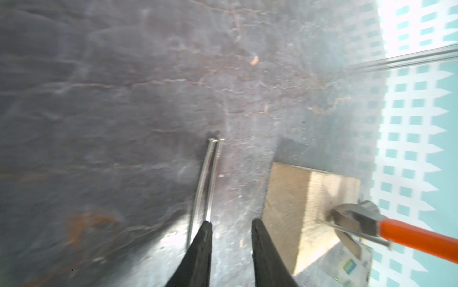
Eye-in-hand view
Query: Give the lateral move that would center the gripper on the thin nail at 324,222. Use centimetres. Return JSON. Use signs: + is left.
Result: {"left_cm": -8.9}
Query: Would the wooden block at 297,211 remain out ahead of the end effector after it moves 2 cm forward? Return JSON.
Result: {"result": true}
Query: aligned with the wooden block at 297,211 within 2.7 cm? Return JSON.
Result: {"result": false}
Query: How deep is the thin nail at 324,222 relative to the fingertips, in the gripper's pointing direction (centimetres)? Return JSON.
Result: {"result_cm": 4.1}
